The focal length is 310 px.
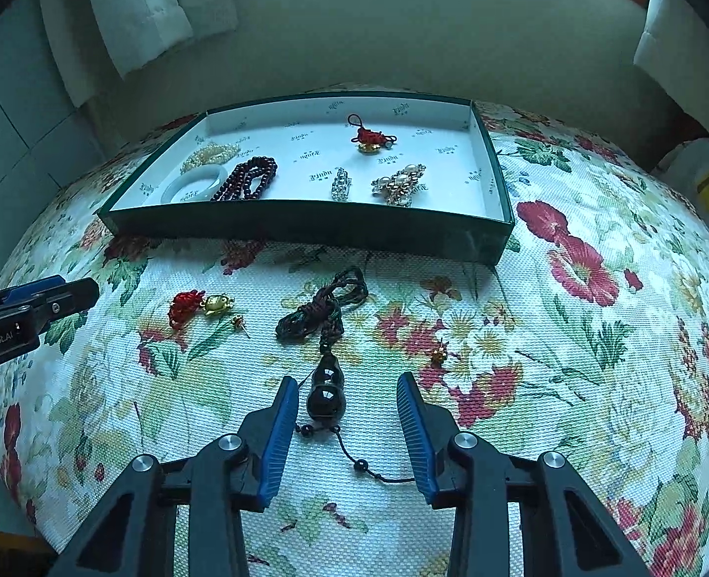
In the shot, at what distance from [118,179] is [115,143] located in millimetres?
477

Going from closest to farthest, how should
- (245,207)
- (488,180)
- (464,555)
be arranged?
(464,555)
(245,207)
(488,180)

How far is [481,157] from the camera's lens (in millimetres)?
220

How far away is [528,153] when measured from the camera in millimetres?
257

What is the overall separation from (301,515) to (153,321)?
146 mm

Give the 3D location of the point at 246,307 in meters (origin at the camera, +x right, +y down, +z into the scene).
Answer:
(-0.061, 0.010, 0.165)

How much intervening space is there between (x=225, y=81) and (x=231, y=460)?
647mm

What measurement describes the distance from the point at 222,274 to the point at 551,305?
0.203 metres

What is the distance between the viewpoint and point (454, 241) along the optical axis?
16.1cm

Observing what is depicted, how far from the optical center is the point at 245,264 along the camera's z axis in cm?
18.5

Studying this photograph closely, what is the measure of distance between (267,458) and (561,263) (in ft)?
0.657

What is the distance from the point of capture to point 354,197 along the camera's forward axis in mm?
214

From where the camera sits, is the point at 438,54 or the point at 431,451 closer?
the point at 431,451

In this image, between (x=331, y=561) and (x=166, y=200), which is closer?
(x=331, y=561)

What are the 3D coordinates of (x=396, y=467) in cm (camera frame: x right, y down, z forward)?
(1.8, 7.4, 11.0)

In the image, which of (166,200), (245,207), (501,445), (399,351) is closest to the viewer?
(501,445)

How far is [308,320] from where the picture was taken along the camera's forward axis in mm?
149

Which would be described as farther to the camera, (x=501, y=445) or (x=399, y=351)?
(x=399, y=351)

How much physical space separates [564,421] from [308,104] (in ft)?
1.199

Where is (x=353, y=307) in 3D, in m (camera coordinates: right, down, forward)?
(0.000, 0.010, 0.160)

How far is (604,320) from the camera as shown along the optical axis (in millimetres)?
140

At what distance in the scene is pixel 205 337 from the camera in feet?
0.507

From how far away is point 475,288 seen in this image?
0.530 ft
